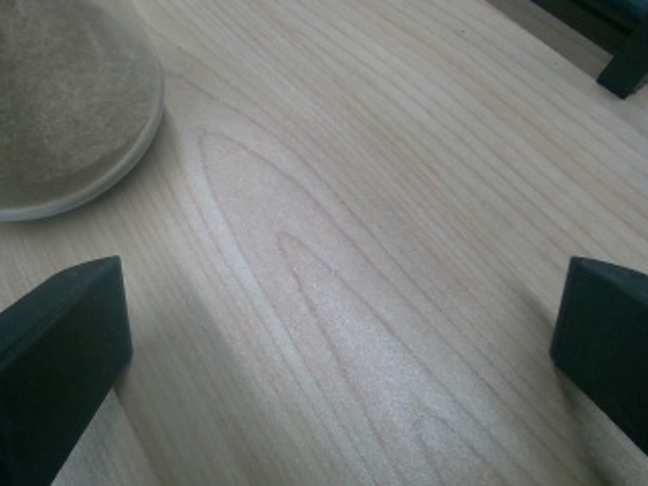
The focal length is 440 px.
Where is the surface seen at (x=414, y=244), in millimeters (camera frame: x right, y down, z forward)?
(29, 0, 145)

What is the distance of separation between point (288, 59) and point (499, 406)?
147mm

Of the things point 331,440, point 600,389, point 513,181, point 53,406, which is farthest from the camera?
point 513,181

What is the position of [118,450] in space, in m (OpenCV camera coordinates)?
(-0.050, 0.050, 0.103)

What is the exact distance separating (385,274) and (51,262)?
0.105 meters

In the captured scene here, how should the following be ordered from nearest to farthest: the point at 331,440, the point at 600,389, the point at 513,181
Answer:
the point at 600,389, the point at 331,440, the point at 513,181

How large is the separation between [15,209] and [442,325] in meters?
0.132

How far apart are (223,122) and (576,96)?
0.458ft

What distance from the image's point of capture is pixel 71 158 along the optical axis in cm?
12.6

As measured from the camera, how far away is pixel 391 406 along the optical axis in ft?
0.397

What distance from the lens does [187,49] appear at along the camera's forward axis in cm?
18.0

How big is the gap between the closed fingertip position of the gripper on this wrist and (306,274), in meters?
0.026

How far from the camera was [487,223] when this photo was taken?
0.492 feet

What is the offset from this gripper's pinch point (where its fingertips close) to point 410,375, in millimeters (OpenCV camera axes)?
(21, 29, 12)

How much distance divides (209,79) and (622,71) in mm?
162

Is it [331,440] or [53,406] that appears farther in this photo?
[331,440]

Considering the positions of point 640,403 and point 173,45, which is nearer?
point 640,403

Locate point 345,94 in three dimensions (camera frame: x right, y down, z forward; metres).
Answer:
(0.008, -0.058, 0.173)

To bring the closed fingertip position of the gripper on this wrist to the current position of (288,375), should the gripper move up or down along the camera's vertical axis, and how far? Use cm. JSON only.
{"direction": "down", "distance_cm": 2.9}

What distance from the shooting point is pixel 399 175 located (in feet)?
0.514

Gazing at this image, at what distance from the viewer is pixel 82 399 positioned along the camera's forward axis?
0.073 meters

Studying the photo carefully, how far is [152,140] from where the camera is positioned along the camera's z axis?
15.7 cm

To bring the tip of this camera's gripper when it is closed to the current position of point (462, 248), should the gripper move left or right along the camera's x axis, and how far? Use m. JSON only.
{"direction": "right", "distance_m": 0.042}

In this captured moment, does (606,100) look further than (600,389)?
Yes

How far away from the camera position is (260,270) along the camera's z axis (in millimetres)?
137

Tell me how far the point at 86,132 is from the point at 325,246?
0.080 meters

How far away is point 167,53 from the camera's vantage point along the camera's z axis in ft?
0.586
